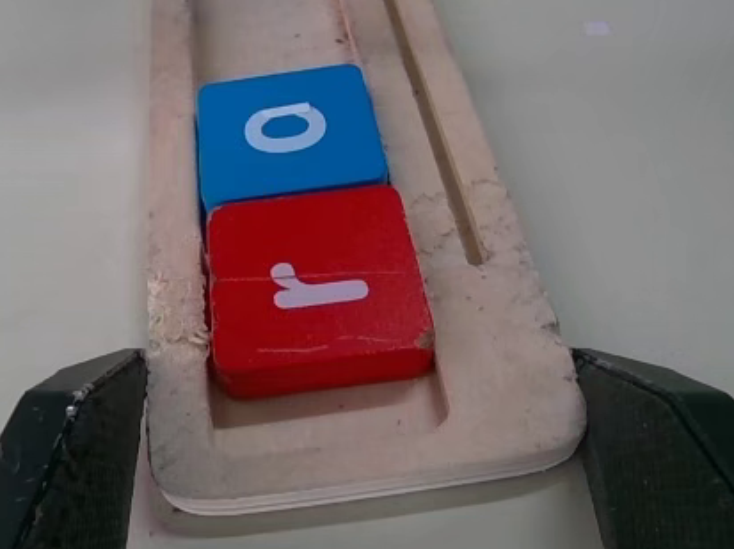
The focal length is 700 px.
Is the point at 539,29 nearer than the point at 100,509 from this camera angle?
No

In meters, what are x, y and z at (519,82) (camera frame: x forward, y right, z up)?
(0.146, 0.030, 0.038)

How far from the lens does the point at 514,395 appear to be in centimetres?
9.8

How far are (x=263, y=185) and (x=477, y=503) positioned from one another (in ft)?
0.195

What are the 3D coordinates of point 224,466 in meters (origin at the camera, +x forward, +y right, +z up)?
(0.091, -0.019, -0.026)

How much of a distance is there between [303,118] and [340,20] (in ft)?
0.135

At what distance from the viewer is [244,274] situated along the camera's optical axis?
0.342ft

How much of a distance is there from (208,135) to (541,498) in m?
0.080

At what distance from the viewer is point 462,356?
101mm

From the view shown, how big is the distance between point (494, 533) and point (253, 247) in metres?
0.054

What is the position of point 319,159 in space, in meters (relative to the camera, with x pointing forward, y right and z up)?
(0.119, -0.008, 0.019)

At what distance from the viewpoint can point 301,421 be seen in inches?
3.80

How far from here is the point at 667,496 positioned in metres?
0.078

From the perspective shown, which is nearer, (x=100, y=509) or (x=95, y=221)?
(x=100, y=509)

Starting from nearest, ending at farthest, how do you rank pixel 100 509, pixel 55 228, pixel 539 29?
pixel 100 509, pixel 55 228, pixel 539 29

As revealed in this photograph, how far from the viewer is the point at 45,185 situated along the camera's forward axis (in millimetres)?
130

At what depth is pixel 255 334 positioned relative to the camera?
0.323 ft

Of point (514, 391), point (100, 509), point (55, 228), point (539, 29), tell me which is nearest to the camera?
point (100, 509)

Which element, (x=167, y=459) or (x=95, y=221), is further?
(x=95, y=221)

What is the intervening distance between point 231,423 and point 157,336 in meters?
0.018

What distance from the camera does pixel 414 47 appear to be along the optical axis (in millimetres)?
144

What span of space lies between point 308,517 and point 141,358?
0.034 meters

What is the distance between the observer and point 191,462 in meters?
0.091
